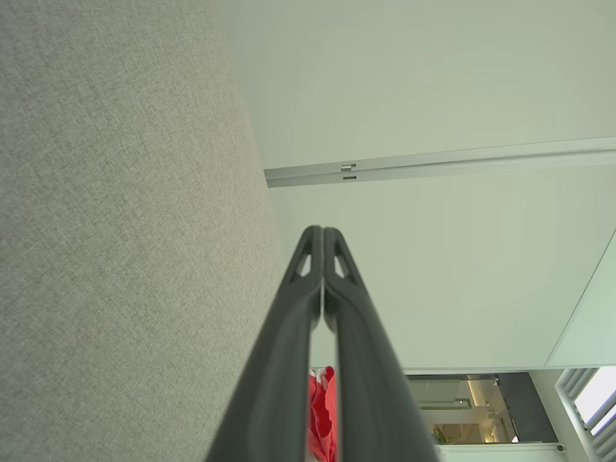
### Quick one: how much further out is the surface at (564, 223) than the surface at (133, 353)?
582 mm

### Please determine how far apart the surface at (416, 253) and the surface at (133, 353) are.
802 mm

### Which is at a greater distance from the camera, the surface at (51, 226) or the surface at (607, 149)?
The surface at (607, 149)

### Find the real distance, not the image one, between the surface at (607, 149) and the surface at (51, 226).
946 mm

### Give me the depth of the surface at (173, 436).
216 mm

